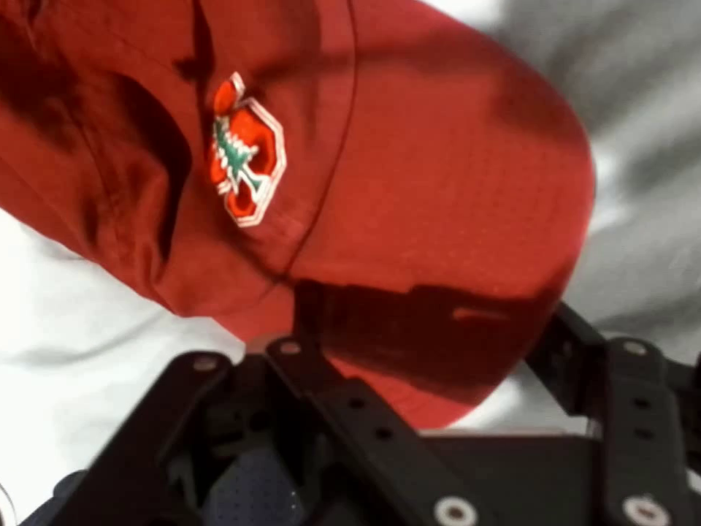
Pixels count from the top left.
What's the distance to the point at 412,142 from the camera position? Measure in mm. Number only. Answer: 138
Along the viewing direction, how far away is the point at 155,66? Measure in mm. Number only. Answer: 170
Where along the depth axis is the point at 232,33, counting from the camera? Measure in mm. Number only. Answer: 151
